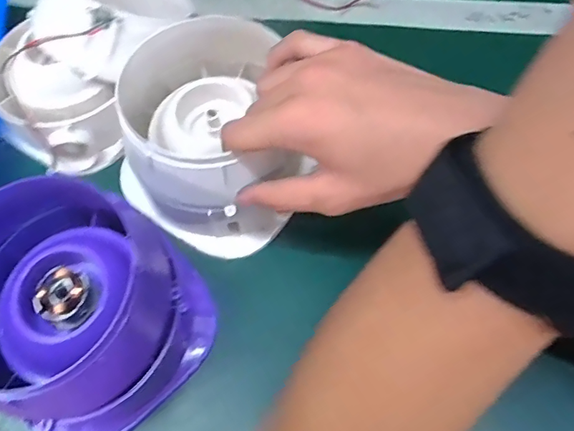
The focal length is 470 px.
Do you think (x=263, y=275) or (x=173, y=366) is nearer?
(x=173, y=366)

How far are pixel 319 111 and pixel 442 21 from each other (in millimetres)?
276

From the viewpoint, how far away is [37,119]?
327 mm

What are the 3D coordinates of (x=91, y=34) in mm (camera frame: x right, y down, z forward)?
(-137, -127, 308)

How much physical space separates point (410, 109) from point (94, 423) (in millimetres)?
257

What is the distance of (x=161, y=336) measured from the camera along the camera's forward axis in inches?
10.51

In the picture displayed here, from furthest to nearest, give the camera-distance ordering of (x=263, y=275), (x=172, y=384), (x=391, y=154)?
(x=263, y=275)
(x=172, y=384)
(x=391, y=154)

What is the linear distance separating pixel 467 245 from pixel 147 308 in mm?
190

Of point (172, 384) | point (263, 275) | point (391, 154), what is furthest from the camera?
point (263, 275)

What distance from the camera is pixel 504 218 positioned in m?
0.131

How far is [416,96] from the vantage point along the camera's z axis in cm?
23.6

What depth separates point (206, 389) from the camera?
0.311m

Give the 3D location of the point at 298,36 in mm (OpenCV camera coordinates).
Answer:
(6, -105, 275)

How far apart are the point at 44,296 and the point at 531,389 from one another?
0.289 m

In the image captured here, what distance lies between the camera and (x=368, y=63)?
247 mm

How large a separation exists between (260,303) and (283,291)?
18 millimetres

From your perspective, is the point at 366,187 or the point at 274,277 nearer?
the point at 366,187

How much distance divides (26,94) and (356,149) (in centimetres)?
25.3

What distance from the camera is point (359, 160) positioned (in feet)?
0.777

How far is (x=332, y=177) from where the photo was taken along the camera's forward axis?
248 mm

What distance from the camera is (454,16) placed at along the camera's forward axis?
1.451 ft

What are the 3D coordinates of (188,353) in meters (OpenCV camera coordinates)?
(-0.064, 0.088, 0.306)

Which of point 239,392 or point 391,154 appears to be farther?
point 239,392
